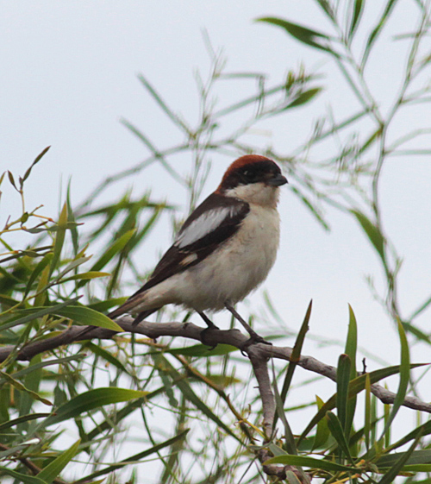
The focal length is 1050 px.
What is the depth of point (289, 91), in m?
1.041
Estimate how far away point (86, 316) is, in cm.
71.8
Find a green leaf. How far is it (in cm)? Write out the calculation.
Pixel: (295, 357)
Endpoints: (274, 428), (312, 302)
Apparent size = √((312 - 274)² + (428 - 302)²) = 132 px
Physical size ≈ 8.8 cm
Depth = focal length × physical size / apparent size = 1050 × 8.8 / 132 = 70.0 cm
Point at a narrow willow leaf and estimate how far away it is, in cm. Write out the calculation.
Pixel: (352, 368)
Endpoints: (347, 437), (351, 306)
Apparent size = √((351 - 347)² + (437 - 306)²) = 131 px
Physical size ≈ 8.8 cm
Depth = focal length × physical size / apparent size = 1050 × 8.8 / 131 = 70.5 cm
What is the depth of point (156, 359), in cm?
89.8
